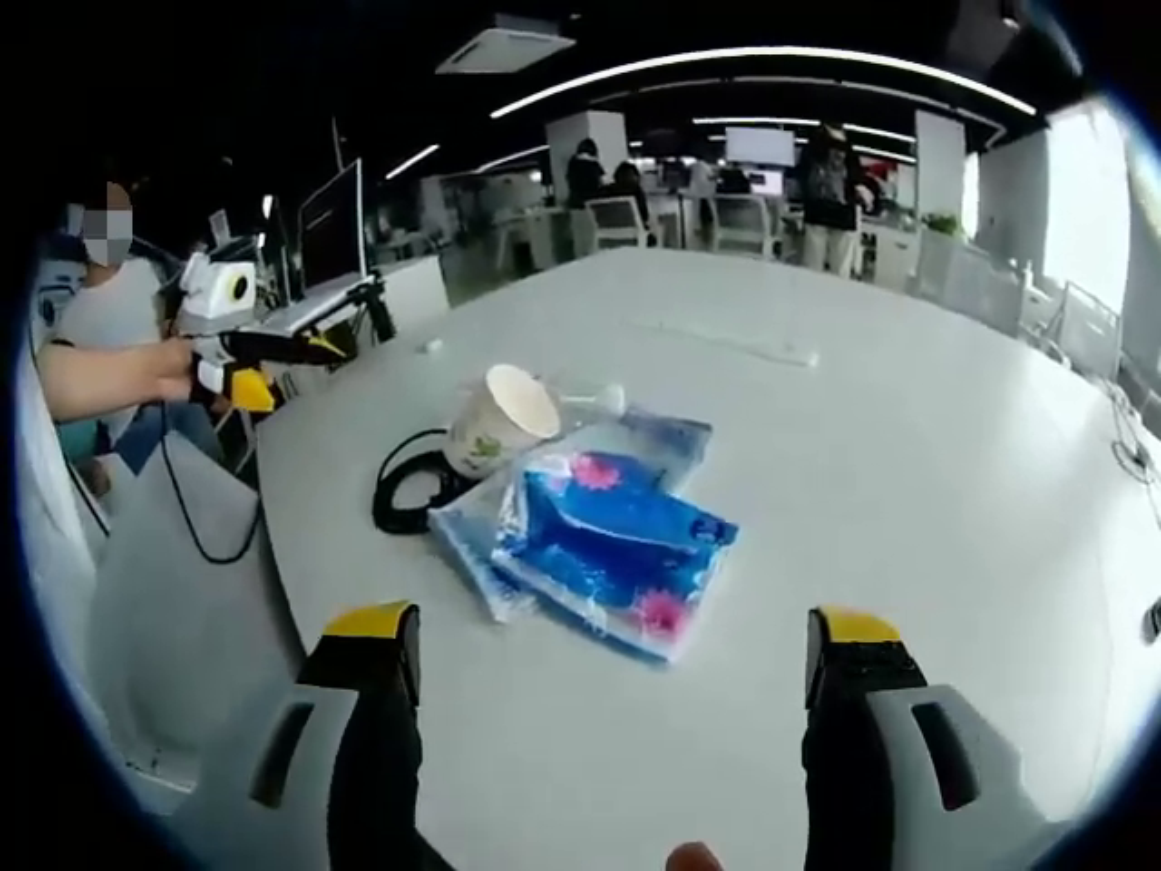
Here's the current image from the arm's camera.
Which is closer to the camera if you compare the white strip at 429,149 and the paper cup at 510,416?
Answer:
The paper cup, it seems.
